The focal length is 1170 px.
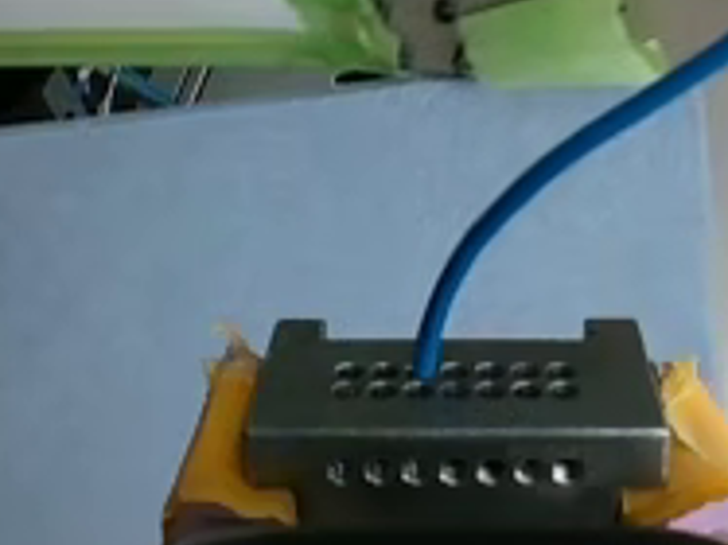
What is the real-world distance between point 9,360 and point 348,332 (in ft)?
0.706

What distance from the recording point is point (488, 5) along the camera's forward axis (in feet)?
1.591

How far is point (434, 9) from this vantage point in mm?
493

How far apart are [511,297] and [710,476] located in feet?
1.703

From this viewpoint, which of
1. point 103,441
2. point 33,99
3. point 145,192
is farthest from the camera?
point 33,99

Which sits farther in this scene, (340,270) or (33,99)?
(33,99)

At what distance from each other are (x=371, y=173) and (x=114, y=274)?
168mm

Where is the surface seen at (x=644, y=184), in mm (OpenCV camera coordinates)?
(136, -43, 561)

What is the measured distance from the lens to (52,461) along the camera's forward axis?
82.2 centimetres

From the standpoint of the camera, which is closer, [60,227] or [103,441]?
[60,227]

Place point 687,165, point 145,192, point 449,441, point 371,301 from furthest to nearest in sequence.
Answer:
1. point 371,301
2. point 145,192
3. point 687,165
4. point 449,441

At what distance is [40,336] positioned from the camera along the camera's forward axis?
70.5 centimetres

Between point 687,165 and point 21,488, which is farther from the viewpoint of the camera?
point 21,488

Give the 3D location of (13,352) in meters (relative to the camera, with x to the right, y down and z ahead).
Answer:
(-0.210, 0.048, 0.723)

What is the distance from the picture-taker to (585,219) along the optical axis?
58.3 centimetres

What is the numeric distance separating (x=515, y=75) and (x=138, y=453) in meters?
0.422

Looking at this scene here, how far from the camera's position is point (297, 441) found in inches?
4.50

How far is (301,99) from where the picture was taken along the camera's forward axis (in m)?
0.547

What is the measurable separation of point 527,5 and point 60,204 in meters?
0.275

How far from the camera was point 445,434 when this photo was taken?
0.113 m

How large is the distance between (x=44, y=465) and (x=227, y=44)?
15.61 inches

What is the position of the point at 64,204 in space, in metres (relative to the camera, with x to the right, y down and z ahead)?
(-0.155, -0.035, 0.617)

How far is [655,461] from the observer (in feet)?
0.368
